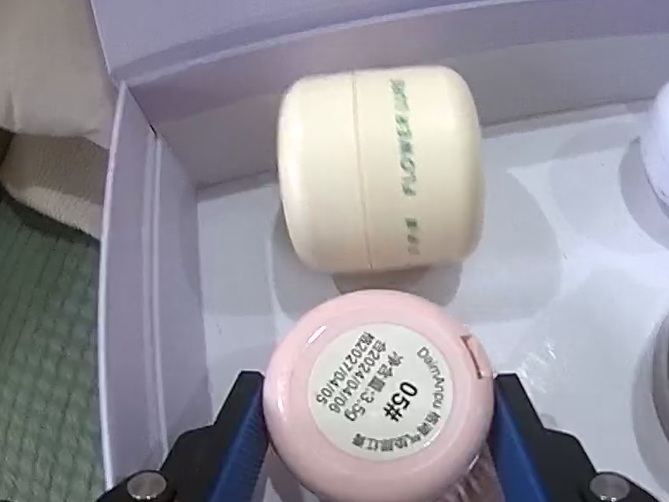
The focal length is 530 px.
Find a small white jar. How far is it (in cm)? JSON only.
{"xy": [379, 154], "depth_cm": 11.4}
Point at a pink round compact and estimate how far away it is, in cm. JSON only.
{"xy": [379, 388], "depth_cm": 9.8}
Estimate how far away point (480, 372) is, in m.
0.102
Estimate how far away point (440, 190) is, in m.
0.115
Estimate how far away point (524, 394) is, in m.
0.101
